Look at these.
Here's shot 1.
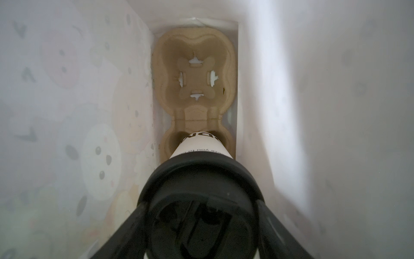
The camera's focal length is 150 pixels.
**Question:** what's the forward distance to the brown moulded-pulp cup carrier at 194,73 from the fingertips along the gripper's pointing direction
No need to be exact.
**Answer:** Approx. 14 cm.

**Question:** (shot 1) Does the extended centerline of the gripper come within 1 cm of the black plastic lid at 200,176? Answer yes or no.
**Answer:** No.

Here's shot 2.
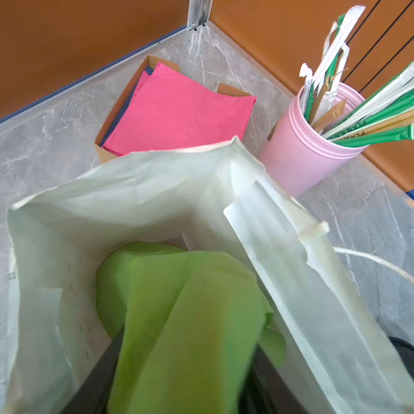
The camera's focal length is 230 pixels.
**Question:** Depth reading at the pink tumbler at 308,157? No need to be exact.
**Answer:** Approx. 31 cm.

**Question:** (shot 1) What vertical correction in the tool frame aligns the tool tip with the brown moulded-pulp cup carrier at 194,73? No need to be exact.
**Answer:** 6 cm up.

